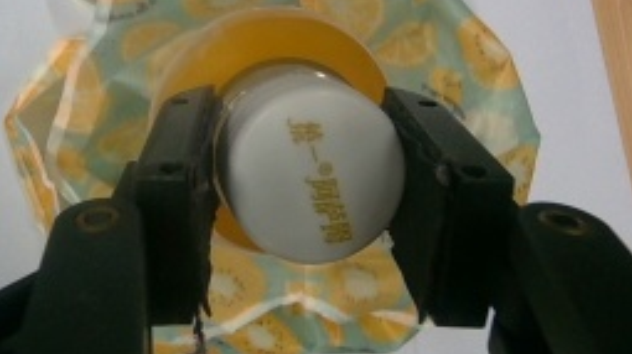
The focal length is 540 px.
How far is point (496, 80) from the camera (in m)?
0.297
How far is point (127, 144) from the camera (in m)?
0.336
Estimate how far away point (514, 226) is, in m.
0.073
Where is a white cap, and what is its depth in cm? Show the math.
Location: (308, 152)
Endpoints: (219, 164), (402, 164)
Apparent size = 402 - 219 = 183 px
Real size ≈ 3.1 cm
Depth = focal length × real size / apparent size = 540 × 3.1 / 183 = 9.1 cm
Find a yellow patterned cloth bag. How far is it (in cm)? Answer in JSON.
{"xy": [293, 310], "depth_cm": 31.1}
